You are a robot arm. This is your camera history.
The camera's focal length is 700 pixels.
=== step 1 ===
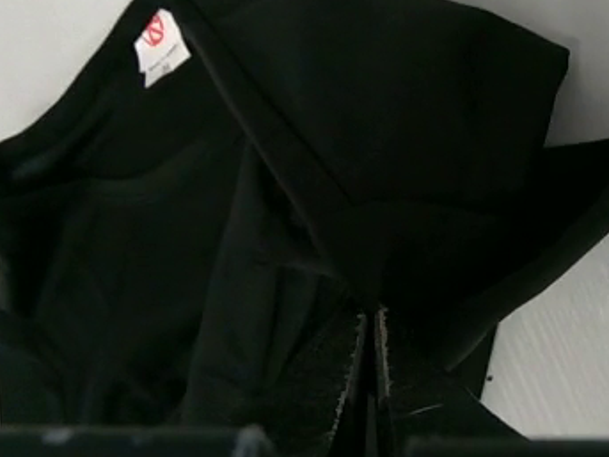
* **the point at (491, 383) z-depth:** 9.9 in
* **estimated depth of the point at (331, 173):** 7.8 in
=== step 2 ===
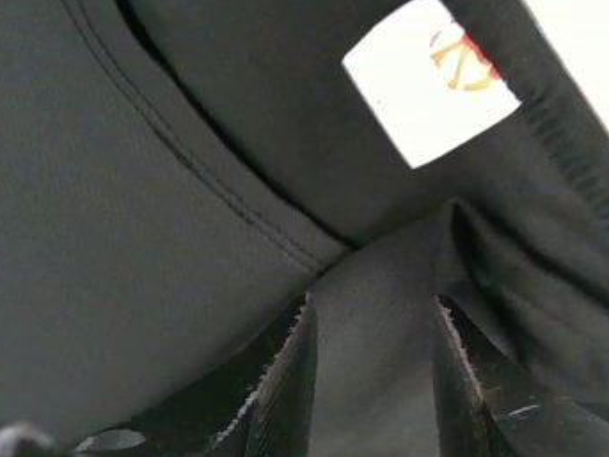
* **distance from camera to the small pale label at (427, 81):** 5.3 in
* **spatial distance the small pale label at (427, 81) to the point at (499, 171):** 1.0 in
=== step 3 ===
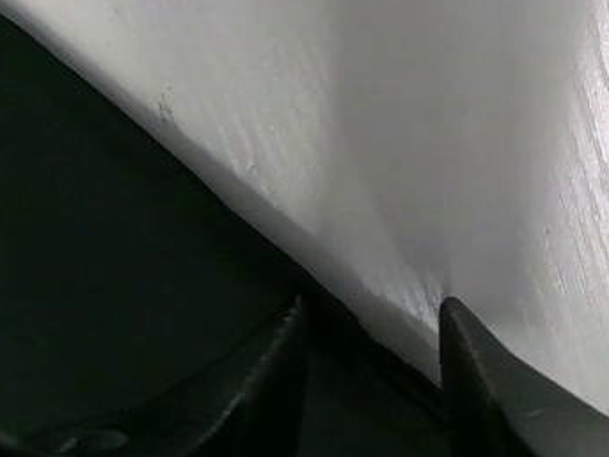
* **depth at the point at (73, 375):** 7.2 in
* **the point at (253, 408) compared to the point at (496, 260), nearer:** the point at (253, 408)
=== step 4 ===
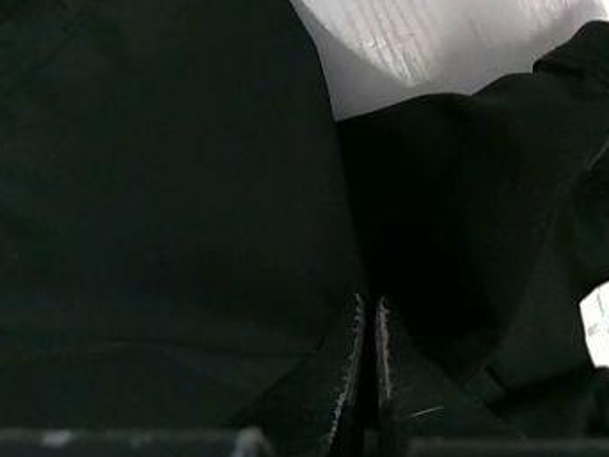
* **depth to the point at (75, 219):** 8.9 in
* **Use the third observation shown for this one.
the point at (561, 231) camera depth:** 5.2 in
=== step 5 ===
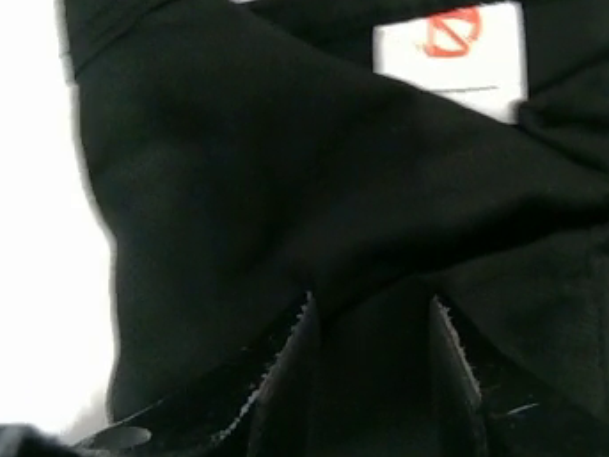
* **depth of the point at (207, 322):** 5.8 in
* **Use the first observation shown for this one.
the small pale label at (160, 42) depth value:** 11.8 in
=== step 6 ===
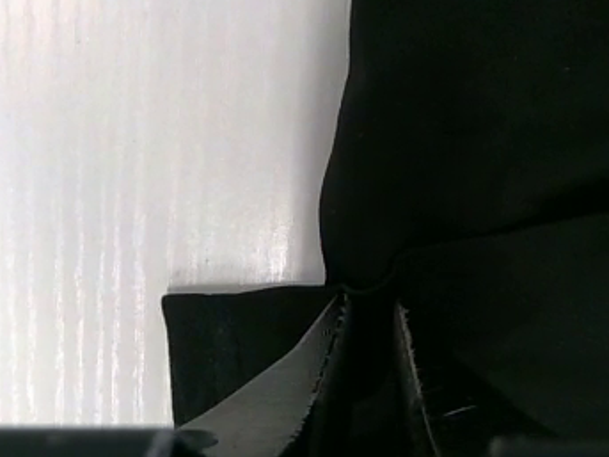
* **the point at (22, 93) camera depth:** 6.2 in
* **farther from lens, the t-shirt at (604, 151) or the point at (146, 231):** the point at (146, 231)
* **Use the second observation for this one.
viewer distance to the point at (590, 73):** 5.2 in
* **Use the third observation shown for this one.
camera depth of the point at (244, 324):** 6.3 in
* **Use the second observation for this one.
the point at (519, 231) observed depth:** 5.9 in
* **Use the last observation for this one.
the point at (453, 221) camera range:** 5.5 in
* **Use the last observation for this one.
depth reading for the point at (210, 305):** 6.2 in
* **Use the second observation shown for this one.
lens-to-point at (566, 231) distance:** 5.8 in
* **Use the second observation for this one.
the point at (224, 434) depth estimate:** 3.1 in
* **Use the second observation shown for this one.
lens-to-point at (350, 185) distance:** 6.2 in
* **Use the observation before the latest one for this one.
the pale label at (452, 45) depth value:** 5.7 in
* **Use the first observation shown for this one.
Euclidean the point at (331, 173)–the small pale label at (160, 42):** 5.4 in
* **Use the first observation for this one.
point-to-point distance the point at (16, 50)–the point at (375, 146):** 10.0 in
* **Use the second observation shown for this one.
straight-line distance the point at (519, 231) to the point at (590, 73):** 1.5 in
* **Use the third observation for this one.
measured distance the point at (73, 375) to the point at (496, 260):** 4.4 in
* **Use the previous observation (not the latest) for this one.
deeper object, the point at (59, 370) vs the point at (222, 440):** the point at (59, 370)
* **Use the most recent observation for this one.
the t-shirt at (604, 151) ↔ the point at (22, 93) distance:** 4.9 in
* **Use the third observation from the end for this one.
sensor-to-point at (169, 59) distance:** 7.8 in
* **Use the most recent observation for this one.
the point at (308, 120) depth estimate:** 5.8 in
